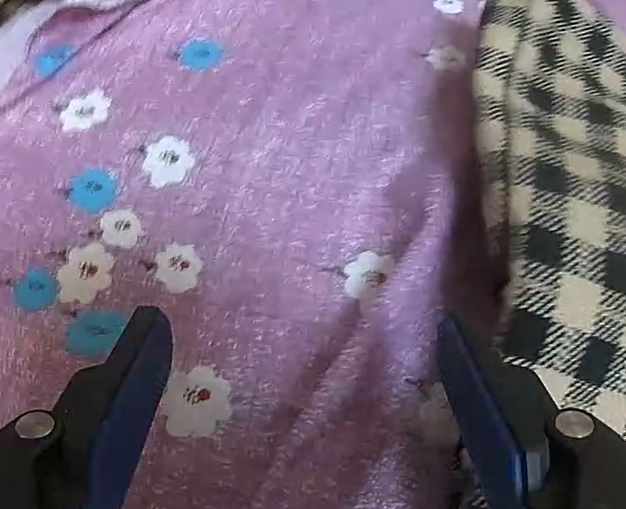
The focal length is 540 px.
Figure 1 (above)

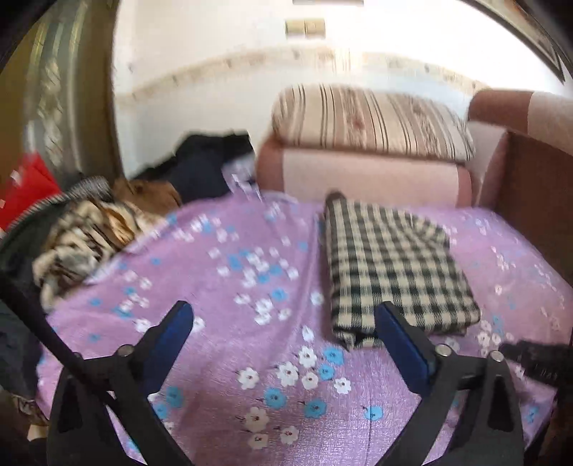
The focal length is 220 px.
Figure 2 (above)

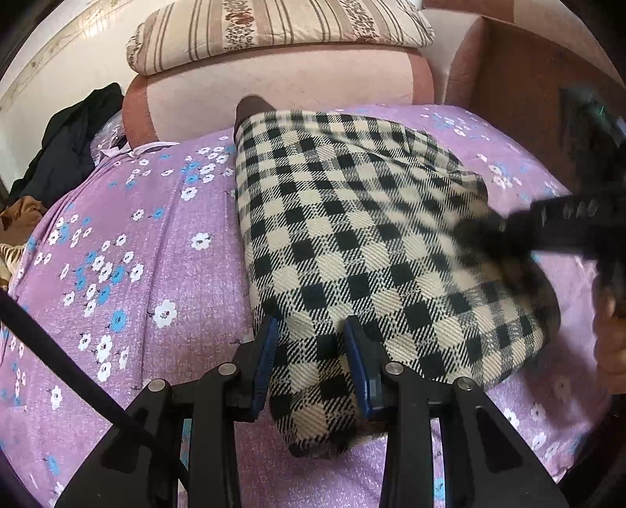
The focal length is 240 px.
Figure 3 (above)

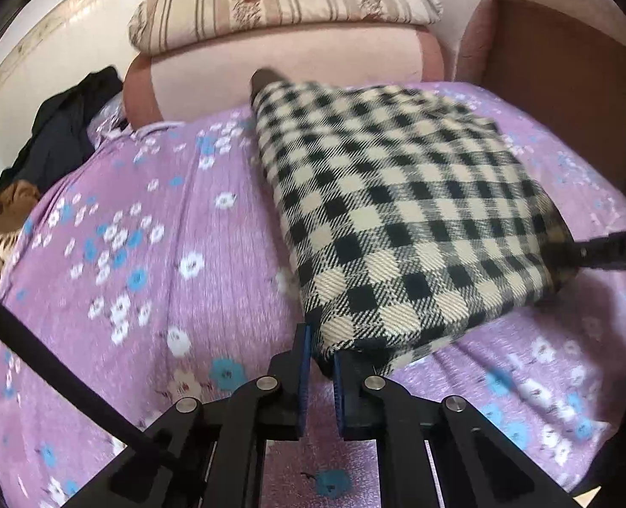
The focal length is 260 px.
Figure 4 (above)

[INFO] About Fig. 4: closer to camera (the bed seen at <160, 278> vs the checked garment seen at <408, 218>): the checked garment
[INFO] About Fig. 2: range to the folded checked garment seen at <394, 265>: 281 millimetres
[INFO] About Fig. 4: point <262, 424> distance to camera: 62 millimetres
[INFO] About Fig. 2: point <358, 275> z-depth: 273 millimetres
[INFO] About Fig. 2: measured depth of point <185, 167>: 655 millimetres
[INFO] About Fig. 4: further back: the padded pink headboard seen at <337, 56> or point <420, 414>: the padded pink headboard seen at <337, 56>
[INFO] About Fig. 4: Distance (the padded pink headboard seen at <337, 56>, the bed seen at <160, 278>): 557 millimetres
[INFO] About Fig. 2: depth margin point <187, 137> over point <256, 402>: 630 millimetres
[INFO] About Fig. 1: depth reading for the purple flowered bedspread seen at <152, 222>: 205 millimetres
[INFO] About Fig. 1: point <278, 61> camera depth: 256 millimetres
